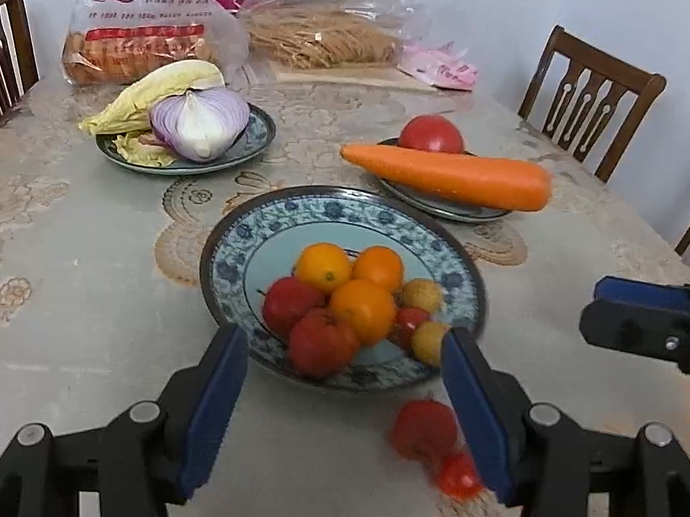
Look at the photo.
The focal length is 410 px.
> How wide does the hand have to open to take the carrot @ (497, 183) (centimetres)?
approx. 3.6cm
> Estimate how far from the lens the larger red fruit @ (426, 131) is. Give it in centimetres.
approx. 36.6cm
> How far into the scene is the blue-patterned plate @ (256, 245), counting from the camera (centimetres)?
approx. 26.6cm
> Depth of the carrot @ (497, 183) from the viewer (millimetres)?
approx. 318mm
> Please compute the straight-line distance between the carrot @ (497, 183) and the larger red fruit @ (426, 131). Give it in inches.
approx. 3.4in
